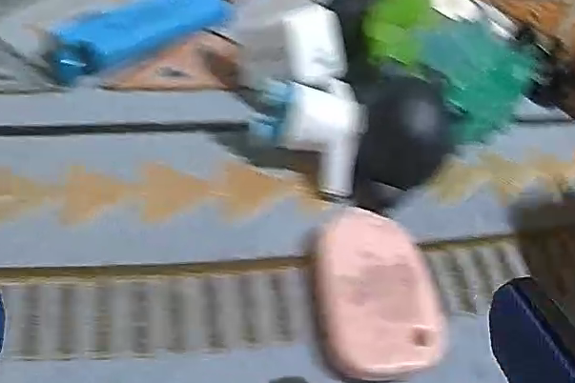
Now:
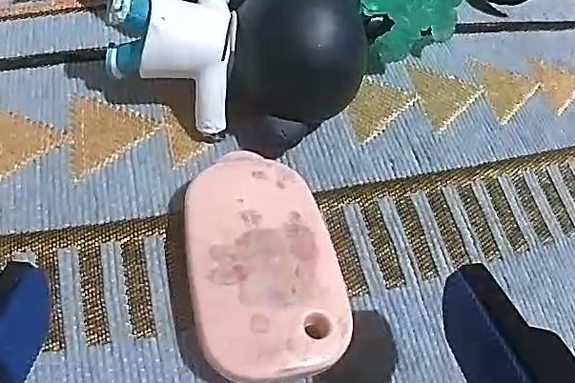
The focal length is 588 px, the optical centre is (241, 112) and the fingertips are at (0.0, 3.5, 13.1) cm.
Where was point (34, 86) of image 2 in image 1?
[188, 147]
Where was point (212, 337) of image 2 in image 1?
[345, 343]
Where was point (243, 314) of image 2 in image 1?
[367, 326]
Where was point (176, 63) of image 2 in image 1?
[313, 139]
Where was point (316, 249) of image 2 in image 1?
[417, 282]
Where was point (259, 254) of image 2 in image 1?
[378, 283]
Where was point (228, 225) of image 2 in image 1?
[355, 261]
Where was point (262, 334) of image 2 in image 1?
[381, 341]
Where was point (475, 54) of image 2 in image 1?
[530, 142]
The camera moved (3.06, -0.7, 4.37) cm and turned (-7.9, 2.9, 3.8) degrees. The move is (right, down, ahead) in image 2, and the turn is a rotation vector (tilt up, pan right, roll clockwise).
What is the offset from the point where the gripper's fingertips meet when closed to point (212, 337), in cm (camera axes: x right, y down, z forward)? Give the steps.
Match in image 1: (345, 343)
Lens distortion: too large to triangulate
Depth by eye ≈ 11.5 cm
Right of the camera ≈ -0.6 cm
Down from the camera ≈ 4.7 cm
Offset = (right, down, depth) - fingertips = (-0.6, 4.7, 11.5) - (0.0, 3.5, 13.1) = (-0.6, 1.2, -1.6) cm
Would the fingertips close on that exact spot? yes
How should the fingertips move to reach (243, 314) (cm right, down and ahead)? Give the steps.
Match in image 1: (367, 326)
Lens distortion: too large to triangulate
Depth by eye ≈ 11.9 cm
Right of the camera ≈ 0.1 cm
Down from the camera ≈ 4.3 cm
Offset = (right, down, depth) - fingertips = (0.1, 4.3, 11.9) - (0.0, 3.5, 13.1) = (0.1, 0.8, -1.2) cm
Would the fingertips close on that exact spot? yes
